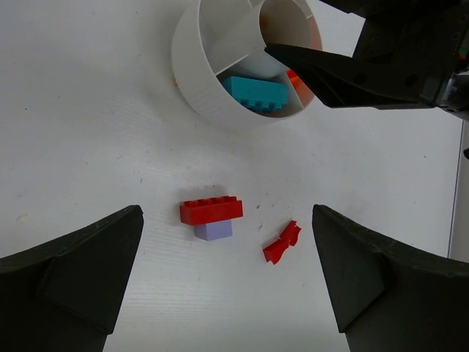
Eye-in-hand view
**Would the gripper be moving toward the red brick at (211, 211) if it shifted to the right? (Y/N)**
N

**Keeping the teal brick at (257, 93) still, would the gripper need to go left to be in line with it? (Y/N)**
N

